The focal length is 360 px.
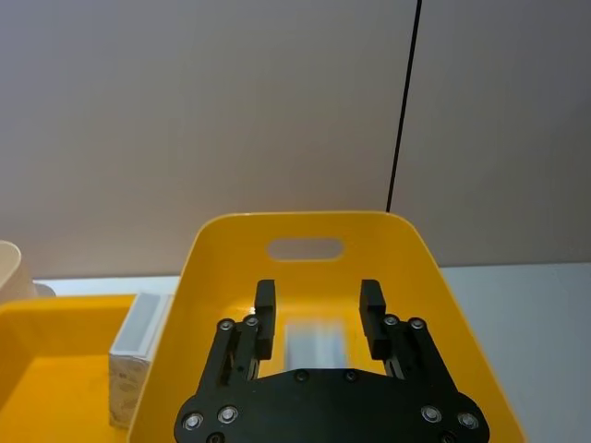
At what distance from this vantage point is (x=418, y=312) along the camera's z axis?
315mm

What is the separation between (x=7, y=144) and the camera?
356mm

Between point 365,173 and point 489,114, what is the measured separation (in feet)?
0.434

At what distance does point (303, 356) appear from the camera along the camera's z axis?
0.363 m

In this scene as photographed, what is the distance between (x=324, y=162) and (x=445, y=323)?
0.193m

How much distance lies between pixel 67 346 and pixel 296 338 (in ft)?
0.727

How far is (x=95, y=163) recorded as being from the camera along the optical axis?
14.60 inches

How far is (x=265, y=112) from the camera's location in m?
0.346

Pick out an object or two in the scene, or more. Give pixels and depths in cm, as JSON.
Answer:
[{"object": "blurred white carton", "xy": [314, 342], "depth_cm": 37.5}]

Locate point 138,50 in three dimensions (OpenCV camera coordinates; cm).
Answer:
(-13.8, -14.9, 31.2)

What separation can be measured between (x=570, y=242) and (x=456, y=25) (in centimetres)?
31.3

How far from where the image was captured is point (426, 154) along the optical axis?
37.6cm

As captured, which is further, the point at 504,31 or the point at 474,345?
the point at 504,31

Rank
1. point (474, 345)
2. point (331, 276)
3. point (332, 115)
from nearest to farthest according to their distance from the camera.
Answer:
point (474, 345) → point (332, 115) → point (331, 276)

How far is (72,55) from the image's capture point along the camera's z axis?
1.026 feet

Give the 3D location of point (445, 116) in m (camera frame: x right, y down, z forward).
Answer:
(0.145, -0.103, 0.353)

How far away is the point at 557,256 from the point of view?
1.504ft

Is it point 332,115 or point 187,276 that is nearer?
point 187,276
